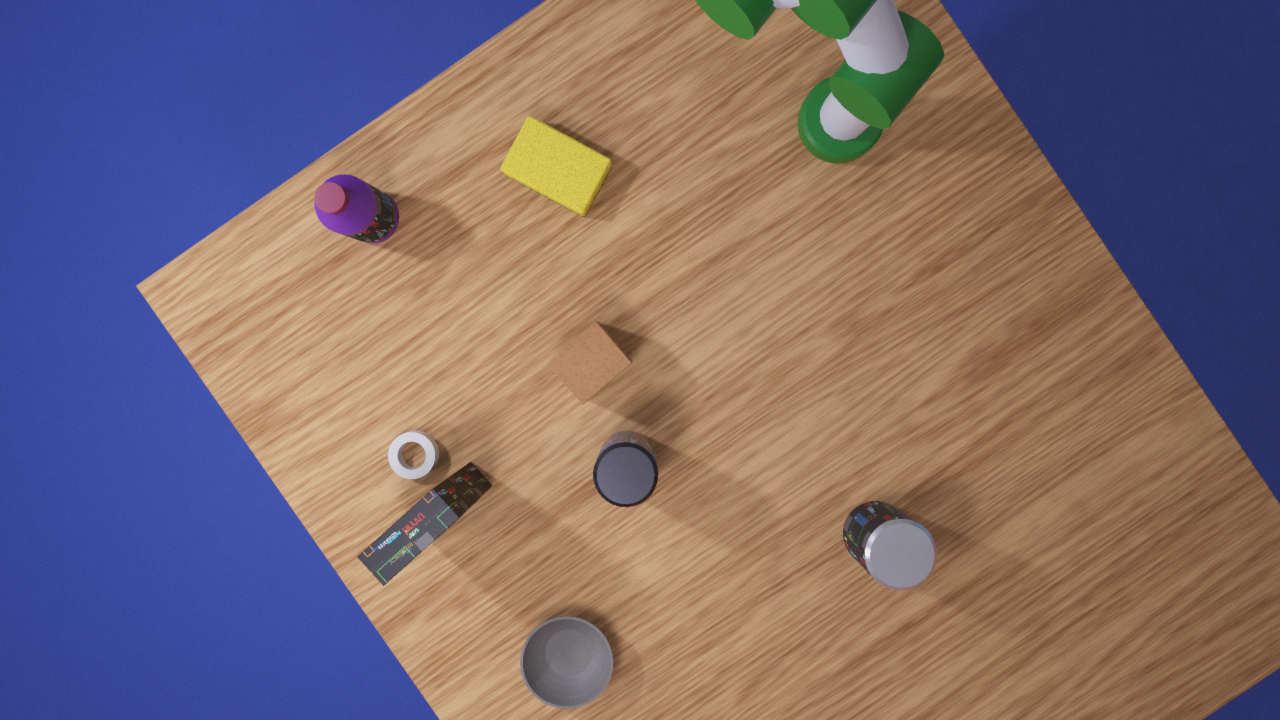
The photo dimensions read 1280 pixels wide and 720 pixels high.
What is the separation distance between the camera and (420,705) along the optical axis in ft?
5.941

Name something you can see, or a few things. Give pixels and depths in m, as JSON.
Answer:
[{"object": "bowl", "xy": [566, 662], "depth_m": 1.019}, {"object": "box", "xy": [589, 362], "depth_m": 0.941}]

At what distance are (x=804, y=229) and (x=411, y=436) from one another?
501 millimetres

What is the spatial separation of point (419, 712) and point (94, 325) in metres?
1.021

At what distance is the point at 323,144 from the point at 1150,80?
165.8 cm

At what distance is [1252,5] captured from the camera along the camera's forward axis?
69.77 inches

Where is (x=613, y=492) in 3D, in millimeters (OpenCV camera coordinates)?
(-27, 133, 896)

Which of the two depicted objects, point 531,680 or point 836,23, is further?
point 531,680

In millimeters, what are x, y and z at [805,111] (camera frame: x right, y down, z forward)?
(181, -272, 973)

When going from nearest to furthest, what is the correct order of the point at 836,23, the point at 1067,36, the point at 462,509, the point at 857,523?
the point at 836,23 → the point at 462,509 → the point at 857,523 → the point at 1067,36

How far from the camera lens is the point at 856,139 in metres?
0.973

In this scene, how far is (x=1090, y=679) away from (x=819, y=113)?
715 mm

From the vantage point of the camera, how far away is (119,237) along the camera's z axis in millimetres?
1790

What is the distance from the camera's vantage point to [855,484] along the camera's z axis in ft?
3.338

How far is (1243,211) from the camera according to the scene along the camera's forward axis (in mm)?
1782

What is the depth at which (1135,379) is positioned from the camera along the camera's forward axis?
101.4 centimetres

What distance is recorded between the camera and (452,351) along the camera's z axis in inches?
39.97
